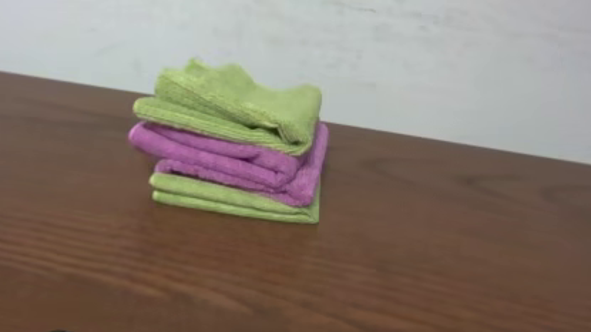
Camera distance of the spot at (40, 2) in cm? Number only.
64.1

From the camera, how far is the spot at (328, 163) in cm? Number only.
53.0

Guess how far the spot at (325, 258) is from the lens. Measure in cm. Number only.
38.2

I want the one farther from the camera, the spot at (19, 245) or the spot at (188, 184).
spot at (188, 184)

Depth comparison between the spot at (245, 319) and the spot at (182, 46): which is farther?
spot at (182, 46)

If I drew a straight line from the spot at (182, 46) to the spot at (325, 258), how long would it be in cm? Number only.
40.7

